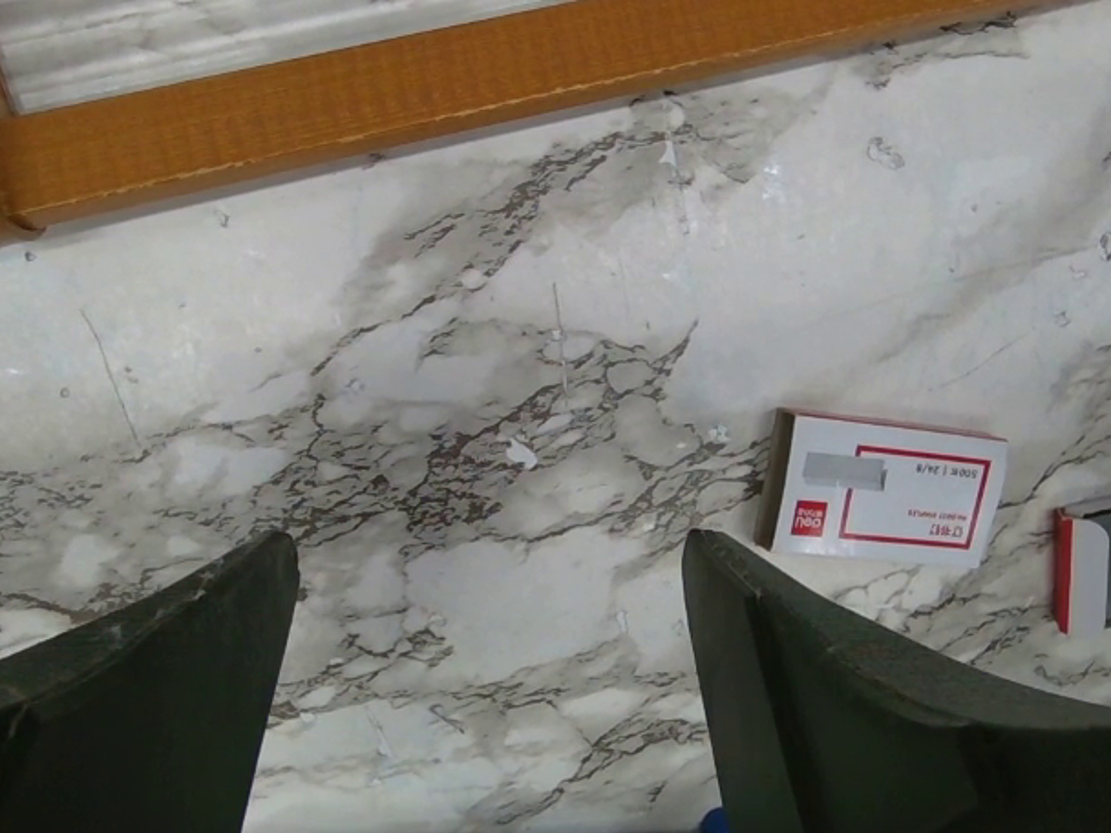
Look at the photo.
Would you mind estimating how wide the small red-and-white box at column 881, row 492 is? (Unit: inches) Somewhere near 1.5 inches.
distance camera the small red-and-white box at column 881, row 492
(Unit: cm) Roughly 22.1 centimeters from the viewpoint.
